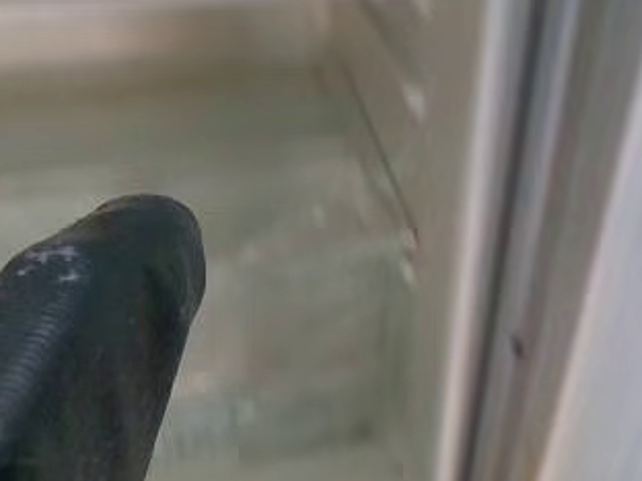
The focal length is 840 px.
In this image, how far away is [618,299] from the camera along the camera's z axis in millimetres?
367

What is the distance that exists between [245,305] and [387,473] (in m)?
0.20

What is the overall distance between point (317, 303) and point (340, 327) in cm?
3.3

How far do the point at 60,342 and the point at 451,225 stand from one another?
40.4 centimetres

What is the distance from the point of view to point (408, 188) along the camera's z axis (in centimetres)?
53.4

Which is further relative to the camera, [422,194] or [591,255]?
[422,194]

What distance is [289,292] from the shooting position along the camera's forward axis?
57.0 centimetres

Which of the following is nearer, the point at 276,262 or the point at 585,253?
the point at 585,253

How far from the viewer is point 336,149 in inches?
25.25

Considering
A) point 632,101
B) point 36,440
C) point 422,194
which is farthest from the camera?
point 422,194

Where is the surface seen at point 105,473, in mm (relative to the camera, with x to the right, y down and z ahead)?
(-18, 20, 76)

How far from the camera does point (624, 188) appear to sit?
0.34 m

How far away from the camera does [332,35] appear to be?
0.72 meters

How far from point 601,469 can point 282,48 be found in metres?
0.46

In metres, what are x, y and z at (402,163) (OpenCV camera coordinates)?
(0.052, -0.050, 0.535)

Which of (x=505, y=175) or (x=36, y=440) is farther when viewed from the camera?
(x=505, y=175)

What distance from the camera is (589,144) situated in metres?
0.34

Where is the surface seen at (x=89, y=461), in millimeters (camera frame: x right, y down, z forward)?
(-19, 18, 72)

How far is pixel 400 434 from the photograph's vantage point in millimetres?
670

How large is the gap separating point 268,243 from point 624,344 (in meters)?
0.26

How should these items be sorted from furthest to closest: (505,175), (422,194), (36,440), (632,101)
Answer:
(422,194) > (505,175) > (632,101) > (36,440)

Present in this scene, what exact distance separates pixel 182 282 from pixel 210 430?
577 millimetres

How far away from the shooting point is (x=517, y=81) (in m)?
0.36
